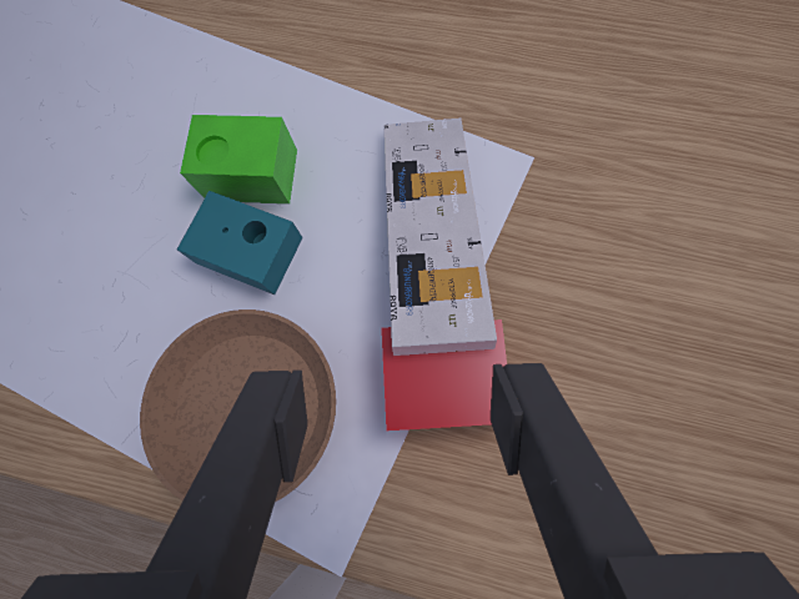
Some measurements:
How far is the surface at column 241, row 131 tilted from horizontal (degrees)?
0
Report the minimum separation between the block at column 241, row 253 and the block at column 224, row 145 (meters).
0.005
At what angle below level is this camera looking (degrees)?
75
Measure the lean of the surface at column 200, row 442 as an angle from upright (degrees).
90
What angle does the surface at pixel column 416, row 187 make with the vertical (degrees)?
75
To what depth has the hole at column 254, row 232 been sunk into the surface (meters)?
0.020
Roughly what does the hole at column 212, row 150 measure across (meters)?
0.022
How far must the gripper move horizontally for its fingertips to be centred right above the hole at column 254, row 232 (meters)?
0.156
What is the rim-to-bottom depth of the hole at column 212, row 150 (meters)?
0.004
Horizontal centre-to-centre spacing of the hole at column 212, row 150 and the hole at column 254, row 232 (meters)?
0.061
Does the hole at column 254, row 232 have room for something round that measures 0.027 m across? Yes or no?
no
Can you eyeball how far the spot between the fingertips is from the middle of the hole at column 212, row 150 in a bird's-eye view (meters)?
0.215
